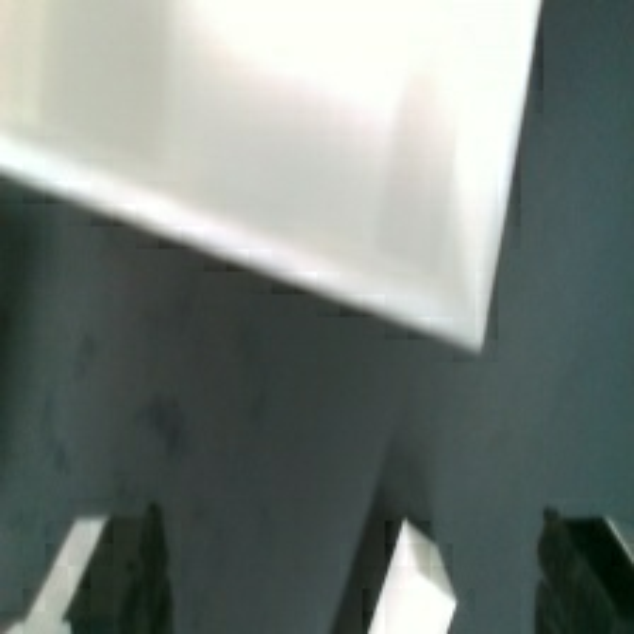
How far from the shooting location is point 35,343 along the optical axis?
0.214 m

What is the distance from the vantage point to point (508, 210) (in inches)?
8.78

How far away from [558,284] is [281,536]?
0.161 m

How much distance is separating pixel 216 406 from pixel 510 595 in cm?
17.1

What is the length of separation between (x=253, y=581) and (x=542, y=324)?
0.553ft

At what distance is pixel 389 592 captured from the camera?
236 mm

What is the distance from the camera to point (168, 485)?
22.8 cm

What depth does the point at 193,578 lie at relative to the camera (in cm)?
23.5

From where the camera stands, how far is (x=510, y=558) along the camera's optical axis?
0.809ft

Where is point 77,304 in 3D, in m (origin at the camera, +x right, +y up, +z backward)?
(-0.116, 0.002, -0.213)

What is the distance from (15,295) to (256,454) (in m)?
0.120

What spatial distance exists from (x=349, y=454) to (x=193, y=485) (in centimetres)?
8.0

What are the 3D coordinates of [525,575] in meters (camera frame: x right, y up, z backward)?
(0.113, -0.082, -0.248)

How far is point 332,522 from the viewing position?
23.6cm

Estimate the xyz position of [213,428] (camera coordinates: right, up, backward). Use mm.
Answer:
(-54, -33, -226)

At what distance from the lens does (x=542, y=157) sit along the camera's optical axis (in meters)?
0.221

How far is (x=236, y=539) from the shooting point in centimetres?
23.4

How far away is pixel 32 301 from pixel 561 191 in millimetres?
258
